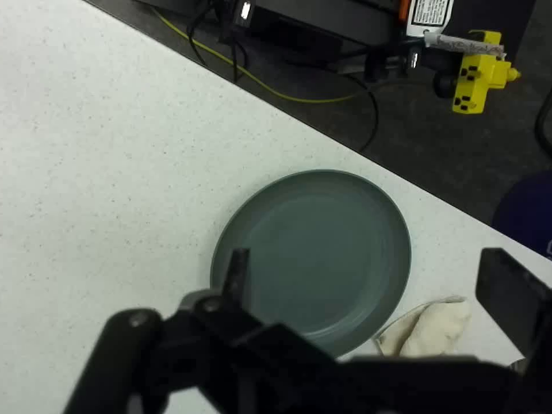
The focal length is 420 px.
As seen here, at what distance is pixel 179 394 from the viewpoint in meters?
0.548

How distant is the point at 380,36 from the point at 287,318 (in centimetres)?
39.3

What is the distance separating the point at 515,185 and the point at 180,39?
1.278m

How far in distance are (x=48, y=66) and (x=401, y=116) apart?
1.172 meters

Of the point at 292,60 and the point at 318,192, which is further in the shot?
the point at 292,60

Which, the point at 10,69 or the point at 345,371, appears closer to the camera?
the point at 345,371

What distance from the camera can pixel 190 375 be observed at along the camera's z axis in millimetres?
116

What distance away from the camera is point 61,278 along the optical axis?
0.473 meters

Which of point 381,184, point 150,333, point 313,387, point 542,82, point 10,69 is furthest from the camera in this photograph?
point 542,82

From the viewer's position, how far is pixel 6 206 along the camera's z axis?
440mm

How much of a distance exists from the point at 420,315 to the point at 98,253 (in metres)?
0.433

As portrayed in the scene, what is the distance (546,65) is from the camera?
4.794 ft

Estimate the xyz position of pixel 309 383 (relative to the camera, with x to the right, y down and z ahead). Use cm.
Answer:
(0.6, 3.4, 8.0)

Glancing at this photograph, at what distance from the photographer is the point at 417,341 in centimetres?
58.0

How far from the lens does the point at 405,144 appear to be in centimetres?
141.9

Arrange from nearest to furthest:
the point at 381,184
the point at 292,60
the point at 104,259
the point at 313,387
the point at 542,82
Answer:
the point at 313,387 → the point at 104,259 → the point at 381,184 → the point at 292,60 → the point at 542,82

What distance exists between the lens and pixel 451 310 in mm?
582

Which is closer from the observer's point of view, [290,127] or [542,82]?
[290,127]

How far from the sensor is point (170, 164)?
466mm

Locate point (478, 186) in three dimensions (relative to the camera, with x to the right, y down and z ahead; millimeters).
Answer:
(739, -74, 1530)

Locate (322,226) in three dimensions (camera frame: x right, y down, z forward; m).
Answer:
(0.058, 0.024, 0.523)

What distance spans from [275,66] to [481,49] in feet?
2.703

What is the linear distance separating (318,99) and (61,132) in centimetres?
97.3
